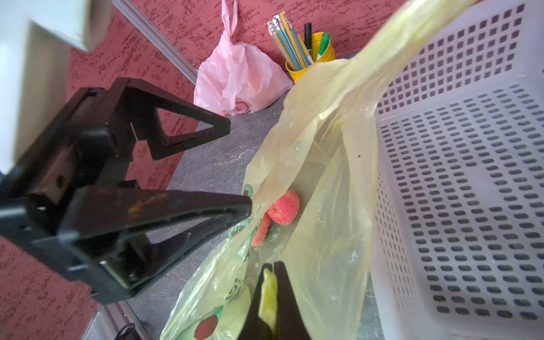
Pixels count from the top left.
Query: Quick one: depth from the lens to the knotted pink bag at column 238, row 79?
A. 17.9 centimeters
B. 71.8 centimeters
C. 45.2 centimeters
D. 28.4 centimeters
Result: C
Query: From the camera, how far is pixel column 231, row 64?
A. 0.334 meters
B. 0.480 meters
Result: B
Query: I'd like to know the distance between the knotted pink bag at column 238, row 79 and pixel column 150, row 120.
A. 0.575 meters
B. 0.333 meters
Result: B
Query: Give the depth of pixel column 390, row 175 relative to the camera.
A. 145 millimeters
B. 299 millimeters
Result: B
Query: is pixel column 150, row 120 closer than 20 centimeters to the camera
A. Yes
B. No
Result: A
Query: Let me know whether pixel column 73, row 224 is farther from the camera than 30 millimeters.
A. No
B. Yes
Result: B
